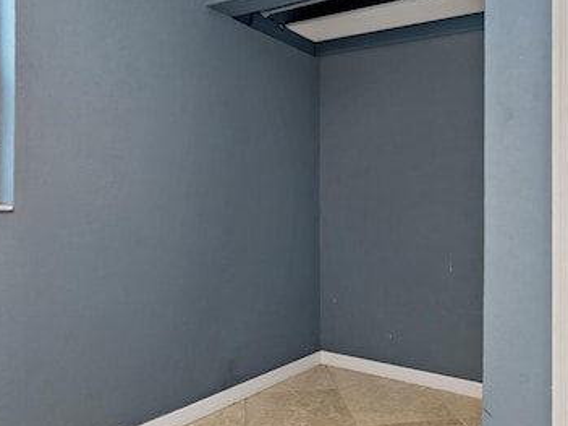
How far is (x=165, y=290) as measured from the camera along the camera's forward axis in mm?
2667

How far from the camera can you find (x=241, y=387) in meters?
3.05

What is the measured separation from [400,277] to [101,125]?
204 cm

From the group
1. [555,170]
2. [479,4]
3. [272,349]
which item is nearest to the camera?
[555,170]

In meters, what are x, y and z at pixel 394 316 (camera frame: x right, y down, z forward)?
(0.76, 0.71, 3.33)

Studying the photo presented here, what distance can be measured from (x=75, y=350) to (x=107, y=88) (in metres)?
1.17

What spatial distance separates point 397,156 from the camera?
3316 mm

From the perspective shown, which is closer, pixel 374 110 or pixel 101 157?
pixel 101 157

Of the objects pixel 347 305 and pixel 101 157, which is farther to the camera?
pixel 347 305

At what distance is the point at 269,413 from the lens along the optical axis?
2.82 m

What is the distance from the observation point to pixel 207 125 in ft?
9.33

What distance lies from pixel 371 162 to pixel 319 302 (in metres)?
1.10

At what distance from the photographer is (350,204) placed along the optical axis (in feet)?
11.6

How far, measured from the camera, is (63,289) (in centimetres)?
229

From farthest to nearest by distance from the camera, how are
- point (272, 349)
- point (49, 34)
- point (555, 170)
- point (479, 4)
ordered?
point (272, 349) → point (479, 4) → point (49, 34) → point (555, 170)

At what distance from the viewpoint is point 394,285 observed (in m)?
3.34

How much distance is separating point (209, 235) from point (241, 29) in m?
1.24

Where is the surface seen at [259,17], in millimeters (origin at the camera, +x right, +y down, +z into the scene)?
(-136, -1214, 3119)

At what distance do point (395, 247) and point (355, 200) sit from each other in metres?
0.45

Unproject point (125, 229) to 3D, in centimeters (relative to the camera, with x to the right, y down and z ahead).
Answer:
(-73, 8, 250)

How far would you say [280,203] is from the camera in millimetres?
3343

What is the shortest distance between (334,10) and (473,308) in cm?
207

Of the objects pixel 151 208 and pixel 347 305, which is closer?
pixel 151 208
